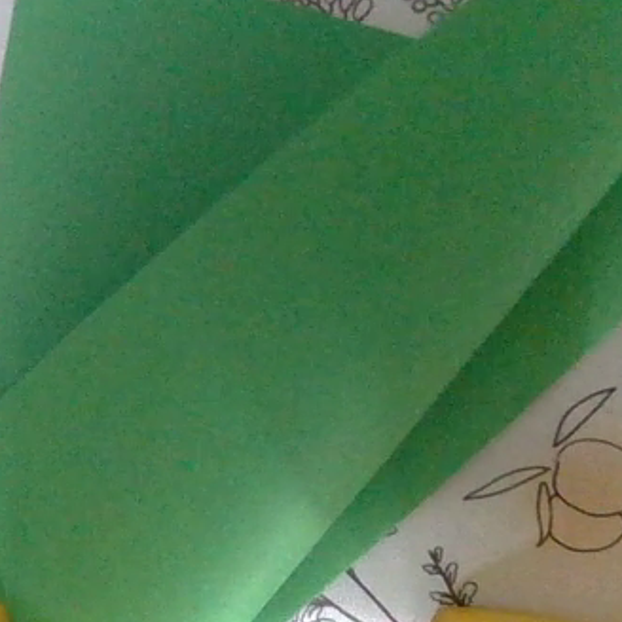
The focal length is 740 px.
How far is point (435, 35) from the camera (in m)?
0.070
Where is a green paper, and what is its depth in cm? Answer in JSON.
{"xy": [296, 249], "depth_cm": 7.8}
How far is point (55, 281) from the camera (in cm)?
9.3
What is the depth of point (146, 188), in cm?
8.6
